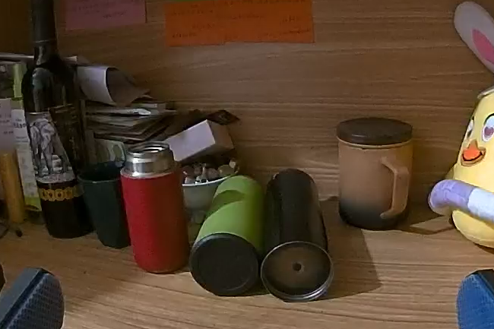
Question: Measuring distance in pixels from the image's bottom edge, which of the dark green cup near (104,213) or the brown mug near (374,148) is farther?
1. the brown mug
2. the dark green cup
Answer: 1

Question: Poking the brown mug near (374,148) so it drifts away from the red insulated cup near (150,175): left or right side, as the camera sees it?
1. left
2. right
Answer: 1

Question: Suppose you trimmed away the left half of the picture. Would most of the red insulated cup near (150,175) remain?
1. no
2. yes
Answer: 1

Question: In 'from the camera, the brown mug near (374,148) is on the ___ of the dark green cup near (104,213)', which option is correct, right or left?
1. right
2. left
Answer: 1

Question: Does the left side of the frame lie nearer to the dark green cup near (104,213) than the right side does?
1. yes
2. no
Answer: 1

